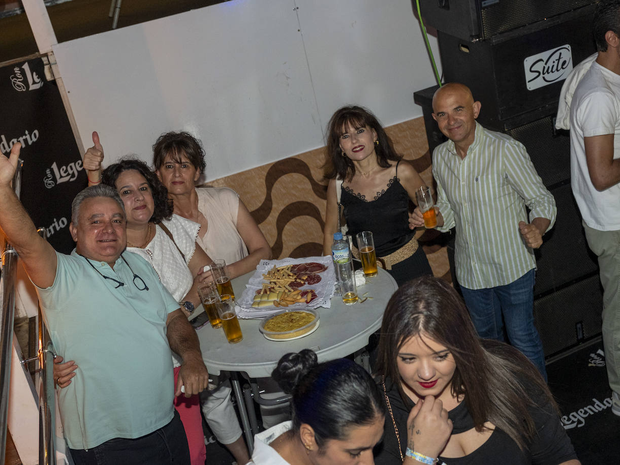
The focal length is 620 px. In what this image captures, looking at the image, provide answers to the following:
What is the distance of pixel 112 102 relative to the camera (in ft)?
12.5

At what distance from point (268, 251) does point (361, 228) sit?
0.55 m

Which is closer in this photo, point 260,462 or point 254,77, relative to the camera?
point 260,462

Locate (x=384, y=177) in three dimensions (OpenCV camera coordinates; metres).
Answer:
(0.41, -0.30, 3.38)

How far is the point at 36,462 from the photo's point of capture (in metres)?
2.57

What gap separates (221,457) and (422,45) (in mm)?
3048

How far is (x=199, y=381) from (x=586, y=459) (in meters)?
1.99

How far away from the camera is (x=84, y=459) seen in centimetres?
235

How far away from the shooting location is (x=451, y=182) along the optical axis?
3.20 meters

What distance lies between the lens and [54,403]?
2069 mm

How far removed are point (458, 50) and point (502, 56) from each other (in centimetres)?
34

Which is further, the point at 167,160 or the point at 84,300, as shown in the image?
the point at 167,160

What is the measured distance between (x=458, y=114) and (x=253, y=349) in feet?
4.91

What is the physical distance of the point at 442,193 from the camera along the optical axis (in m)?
3.36

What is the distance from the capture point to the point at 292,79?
417 cm

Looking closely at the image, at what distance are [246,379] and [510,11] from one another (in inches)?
94.7

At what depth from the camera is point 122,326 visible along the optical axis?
7.59ft

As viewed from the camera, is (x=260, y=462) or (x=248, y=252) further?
(x=248, y=252)

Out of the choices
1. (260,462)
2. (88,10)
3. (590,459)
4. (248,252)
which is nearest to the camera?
(260,462)

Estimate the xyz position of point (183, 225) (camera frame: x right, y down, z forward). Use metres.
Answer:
(-0.67, -0.04, 3.25)

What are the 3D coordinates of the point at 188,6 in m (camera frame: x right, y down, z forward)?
(-0.79, -1.47, 4.01)

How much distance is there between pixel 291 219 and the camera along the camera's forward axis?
438cm

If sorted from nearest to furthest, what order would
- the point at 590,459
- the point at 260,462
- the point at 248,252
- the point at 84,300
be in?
the point at 260,462 < the point at 84,300 < the point at 590,459 < the point at 248,252
